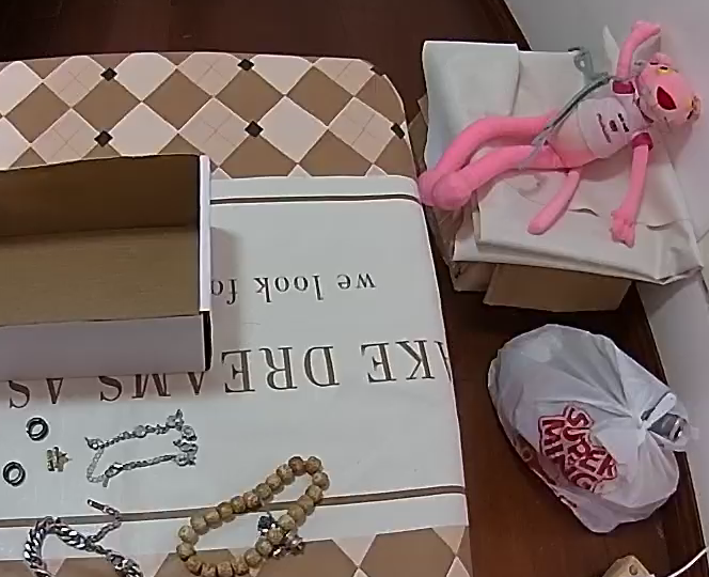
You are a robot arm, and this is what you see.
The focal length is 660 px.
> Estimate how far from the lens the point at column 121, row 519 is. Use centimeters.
34.7 centimeters
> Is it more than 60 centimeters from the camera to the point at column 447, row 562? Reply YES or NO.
NO
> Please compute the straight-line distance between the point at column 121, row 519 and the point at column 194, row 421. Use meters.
0.076 meters
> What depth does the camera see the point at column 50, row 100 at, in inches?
20.5 inches
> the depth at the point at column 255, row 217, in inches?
19.0 inches
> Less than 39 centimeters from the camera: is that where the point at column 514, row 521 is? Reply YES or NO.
NO
